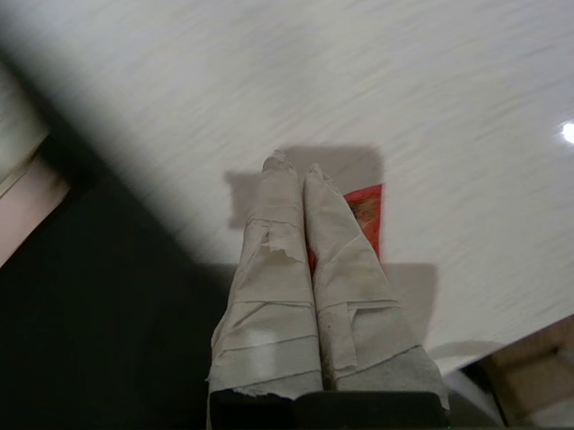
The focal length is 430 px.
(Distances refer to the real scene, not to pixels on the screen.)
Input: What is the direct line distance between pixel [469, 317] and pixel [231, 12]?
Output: Best guess: 18.2 cm.
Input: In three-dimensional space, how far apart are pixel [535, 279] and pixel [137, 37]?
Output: The distance is about 21.2 cm.
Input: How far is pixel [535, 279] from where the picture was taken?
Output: Estimated at 21.1 cm.
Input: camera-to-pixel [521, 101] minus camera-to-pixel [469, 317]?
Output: Something like -4.1 cm.
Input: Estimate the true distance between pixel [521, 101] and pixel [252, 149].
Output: Somewhere around 11.3 cm.
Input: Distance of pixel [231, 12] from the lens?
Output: That's 16.7 cm.
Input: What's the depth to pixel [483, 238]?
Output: 20.3 cm.
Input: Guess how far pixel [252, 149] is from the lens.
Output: Looks like 18.8 cm.
